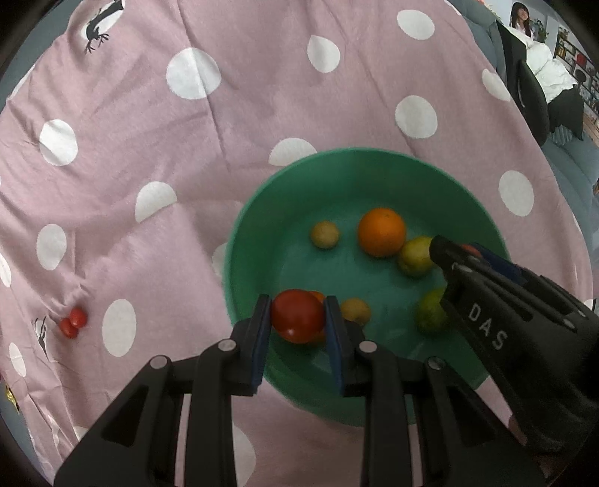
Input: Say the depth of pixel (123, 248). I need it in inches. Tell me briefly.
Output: Pixel (123, 248) has a depth from the camera of 8.4 inches.
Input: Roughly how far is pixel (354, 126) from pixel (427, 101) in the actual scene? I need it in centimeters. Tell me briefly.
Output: Pixel (354, 126) and pixel (427, 101) sit about 12.3 centimeters from each other.
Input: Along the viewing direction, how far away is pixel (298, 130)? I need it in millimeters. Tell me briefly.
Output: The camera sees pixel (298, 130) at a depth of 299 millimeters.
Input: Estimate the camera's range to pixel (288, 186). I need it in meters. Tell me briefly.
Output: The estimated depth of pixel (288, 186) from the camera is 0.180 meters.
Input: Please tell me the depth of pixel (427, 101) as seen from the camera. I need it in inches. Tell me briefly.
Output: Pixel (427, 101) sits 9.9 inches from the camera.
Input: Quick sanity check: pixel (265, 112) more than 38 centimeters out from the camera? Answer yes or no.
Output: No
